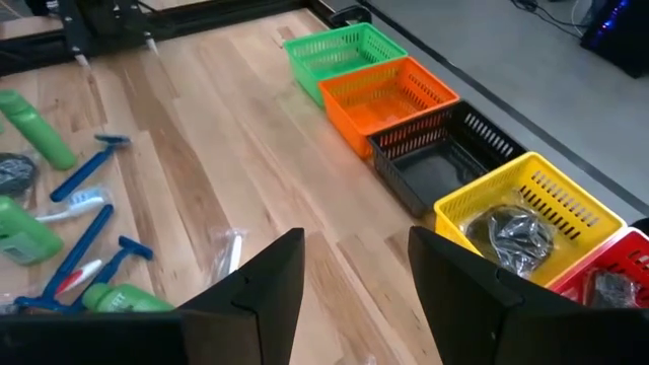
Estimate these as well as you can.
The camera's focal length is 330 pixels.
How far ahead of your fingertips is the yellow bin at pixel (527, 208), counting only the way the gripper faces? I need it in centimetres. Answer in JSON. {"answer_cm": 24.4}
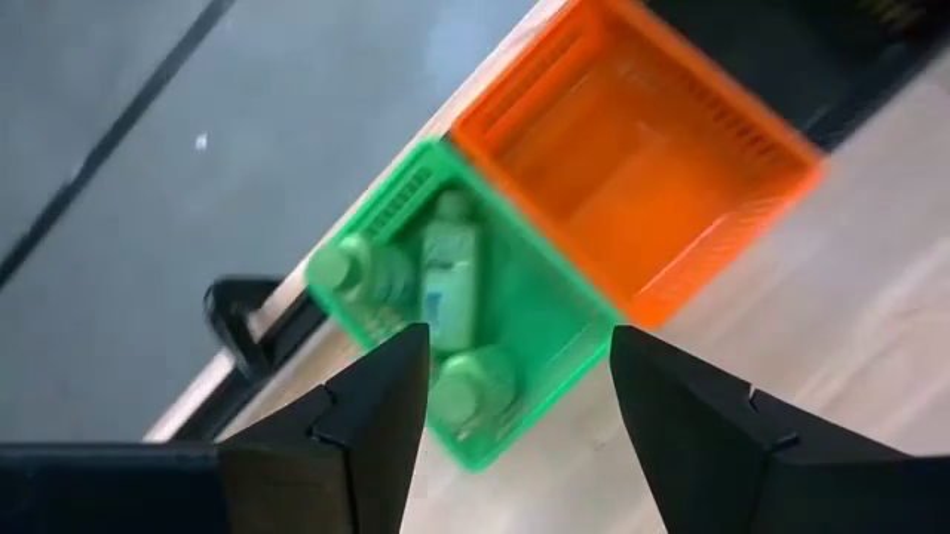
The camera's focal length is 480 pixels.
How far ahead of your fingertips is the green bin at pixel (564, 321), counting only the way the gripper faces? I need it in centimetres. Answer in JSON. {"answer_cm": 17.1}
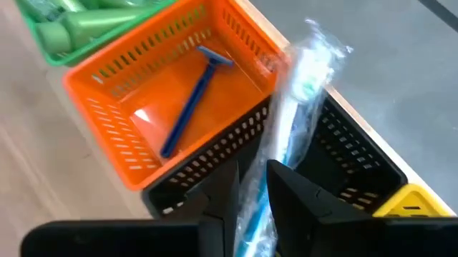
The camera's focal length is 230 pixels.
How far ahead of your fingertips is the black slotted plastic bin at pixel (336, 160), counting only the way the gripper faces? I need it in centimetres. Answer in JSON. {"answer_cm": 8.8}
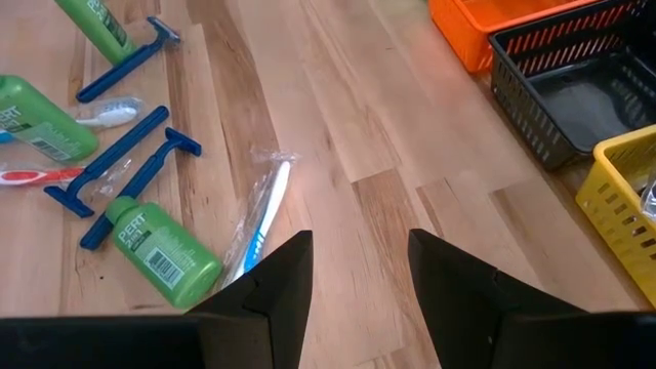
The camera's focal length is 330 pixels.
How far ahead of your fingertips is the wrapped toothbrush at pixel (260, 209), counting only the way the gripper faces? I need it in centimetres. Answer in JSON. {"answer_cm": 13.1}
